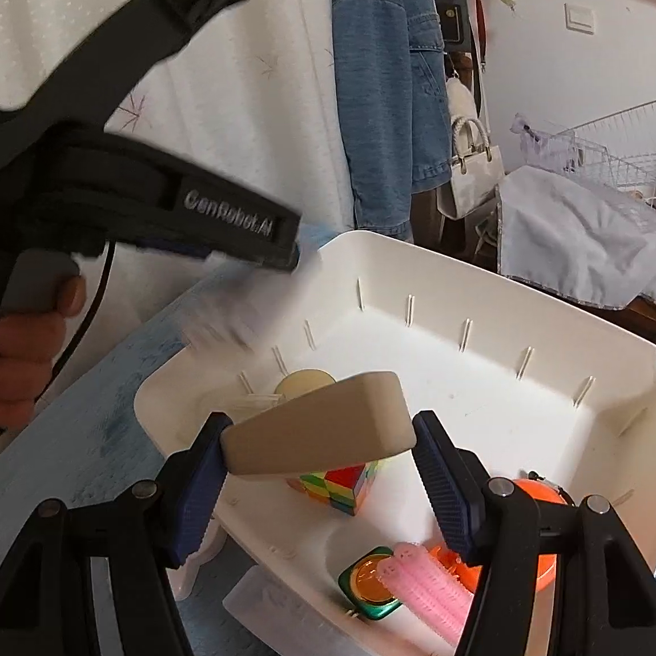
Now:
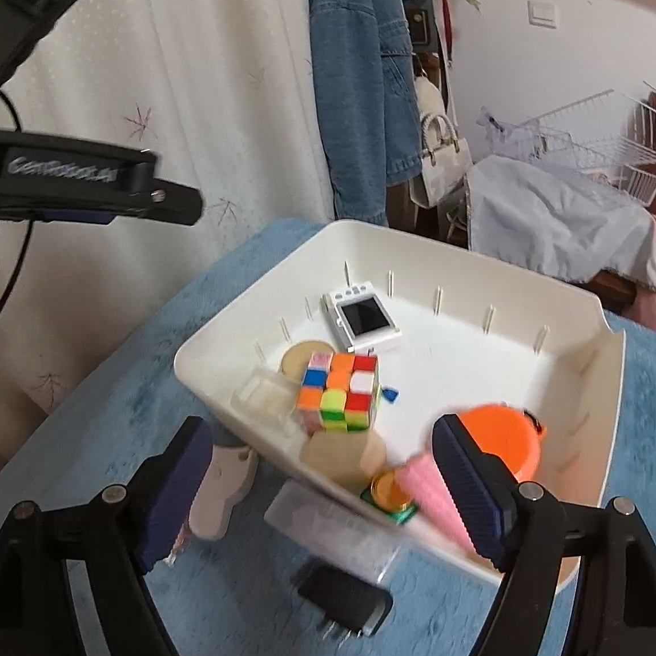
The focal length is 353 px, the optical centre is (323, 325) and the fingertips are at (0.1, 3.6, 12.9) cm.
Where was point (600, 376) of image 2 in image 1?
[651, 444]
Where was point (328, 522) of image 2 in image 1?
[292, 622]
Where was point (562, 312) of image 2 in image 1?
[609, 358]
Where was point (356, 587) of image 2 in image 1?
out of view
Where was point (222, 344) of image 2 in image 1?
[200, 374]
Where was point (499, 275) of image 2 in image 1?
[535, 306]
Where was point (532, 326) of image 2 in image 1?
[574, 373]
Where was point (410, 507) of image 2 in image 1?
[394, 602]
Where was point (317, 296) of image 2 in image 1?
[321, 319]
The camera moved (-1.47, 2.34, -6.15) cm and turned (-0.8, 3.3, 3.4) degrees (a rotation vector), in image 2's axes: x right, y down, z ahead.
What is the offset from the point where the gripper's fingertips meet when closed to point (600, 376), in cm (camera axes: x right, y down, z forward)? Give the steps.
In image 1: (651, 444)
Lens distortion: too large to triangulate
Depth by eye: about 22.3 cm
Right of the camera: about 23.0 cm
Down from the camera: about 4.2 cm
From the fingertips = (right, down, depth) - fingertips = (23.0, 4.2, 22.3) - (0.1, 3.6, 12.9) = (22.9, 0.6, 9.4) cm
Would the fingertips close on that exact spot? no
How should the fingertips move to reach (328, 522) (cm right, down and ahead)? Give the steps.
In image 1: (292, 622)
Lens distortion: too large to triangulate
Depth by eye: about 18.4 cm
Right of the camera: about 0.3 cm
Down from the camera: about 11.5 cm
From the fingertips = (right, down, depth) - fingertips = (0.3, 11.5, 18.4) - (0.1, 3.6, 12.9) = (0.2, 7.9, 5.5) cm
Would the fingertips close on that exact spot? no
